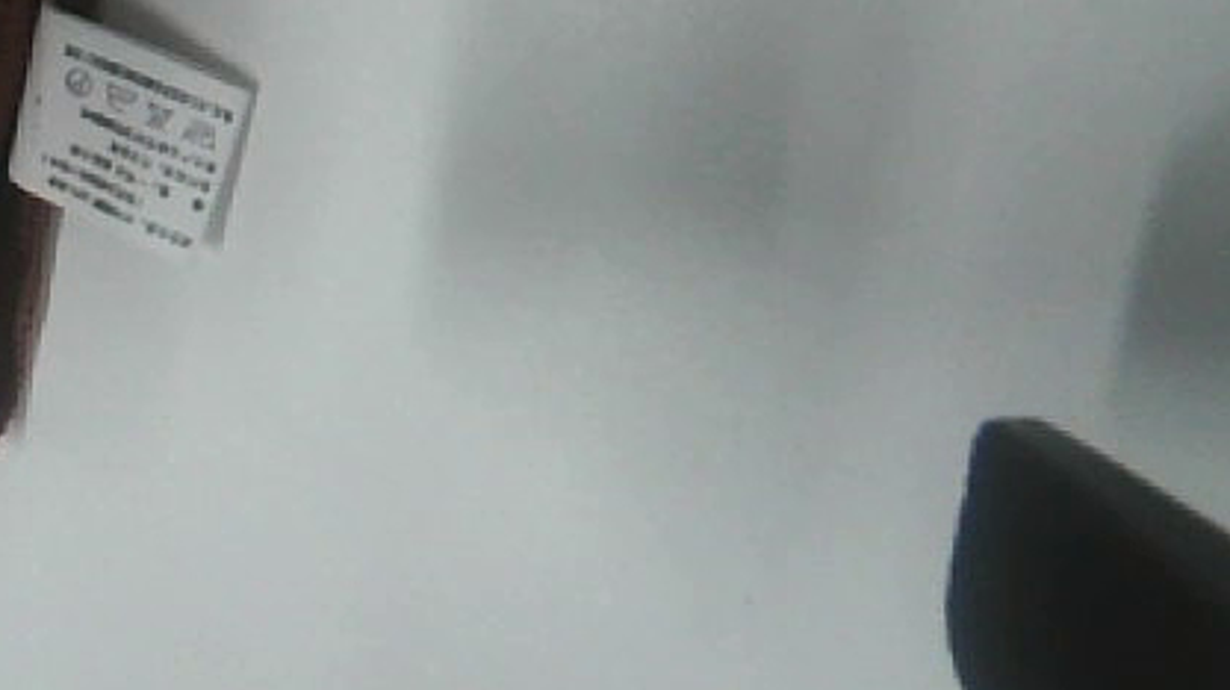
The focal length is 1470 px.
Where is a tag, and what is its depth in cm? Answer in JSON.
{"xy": [137, 125], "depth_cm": 18.8}
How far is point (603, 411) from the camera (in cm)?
17.3
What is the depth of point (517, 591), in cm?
18.3
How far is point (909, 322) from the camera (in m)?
0.155
